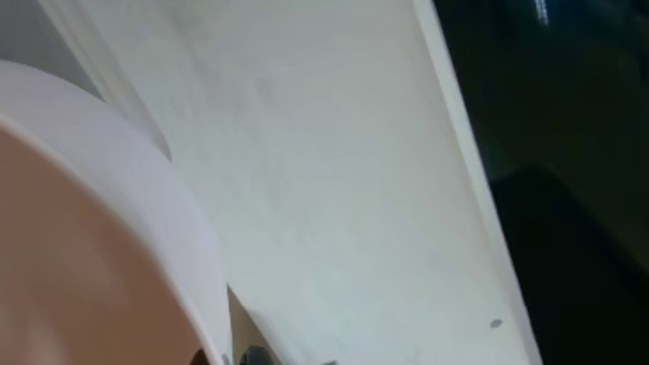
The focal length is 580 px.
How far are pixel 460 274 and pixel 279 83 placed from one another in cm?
41.9

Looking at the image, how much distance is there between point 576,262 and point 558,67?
0.341 meters

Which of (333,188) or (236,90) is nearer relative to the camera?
(236,90)

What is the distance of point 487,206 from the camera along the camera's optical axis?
2.737 ft

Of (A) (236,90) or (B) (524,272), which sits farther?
(B) (524,272)

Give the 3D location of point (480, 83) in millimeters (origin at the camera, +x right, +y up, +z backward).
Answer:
(185, 121, -738)

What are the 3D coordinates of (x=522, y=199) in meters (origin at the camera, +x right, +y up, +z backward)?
(0.271, -0.023, -0.855)

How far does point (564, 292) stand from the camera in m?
0.978

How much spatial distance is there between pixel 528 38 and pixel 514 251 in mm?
331

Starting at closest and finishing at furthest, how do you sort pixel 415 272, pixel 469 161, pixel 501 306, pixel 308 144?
pixel 308 144
pixel 469 161
pixel 415 272
pixel 501 306

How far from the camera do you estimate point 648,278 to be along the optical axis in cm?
99.4

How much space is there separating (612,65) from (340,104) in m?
0.343

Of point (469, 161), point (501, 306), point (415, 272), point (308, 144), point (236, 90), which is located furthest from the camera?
point (501, 306)

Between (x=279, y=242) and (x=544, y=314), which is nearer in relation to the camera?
(x=279, y=242)

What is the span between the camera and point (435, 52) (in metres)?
0.698

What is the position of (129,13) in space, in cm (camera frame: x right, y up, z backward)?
(-21.2, 18.4, -60.4)

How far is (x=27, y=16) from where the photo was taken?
0.382 m

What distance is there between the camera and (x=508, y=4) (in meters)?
0.693

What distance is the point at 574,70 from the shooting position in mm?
761

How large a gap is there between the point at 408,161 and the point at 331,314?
0.923 feet

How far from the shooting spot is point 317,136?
72.5 cm

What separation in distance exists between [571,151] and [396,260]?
0.903 feet

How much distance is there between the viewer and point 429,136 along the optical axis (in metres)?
0.755
